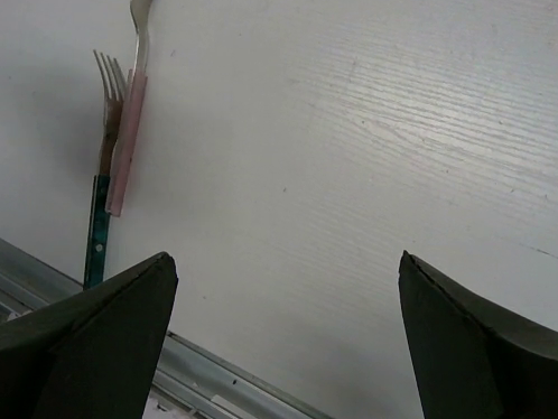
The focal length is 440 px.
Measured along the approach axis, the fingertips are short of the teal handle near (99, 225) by 13.5 cm.
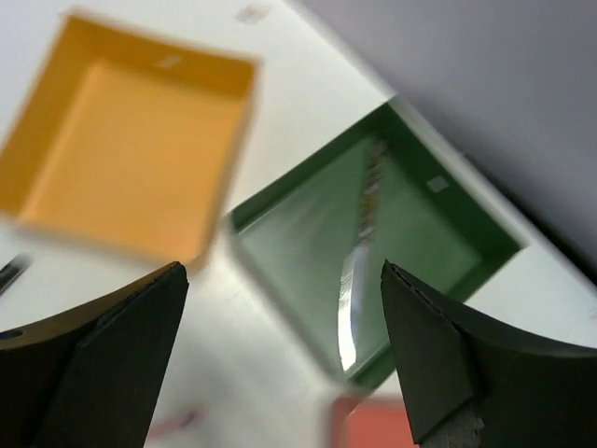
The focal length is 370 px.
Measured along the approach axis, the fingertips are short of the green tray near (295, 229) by 14.9 cm.
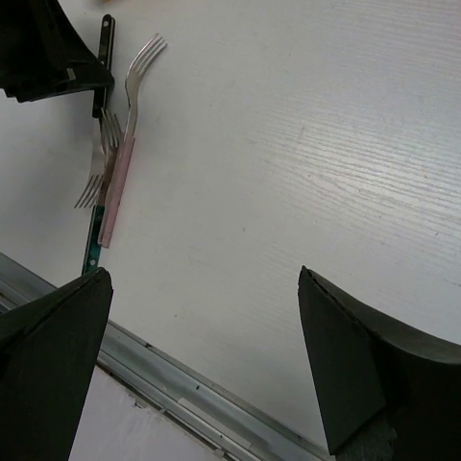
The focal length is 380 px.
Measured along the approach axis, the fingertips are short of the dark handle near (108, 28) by 33.9 cm.
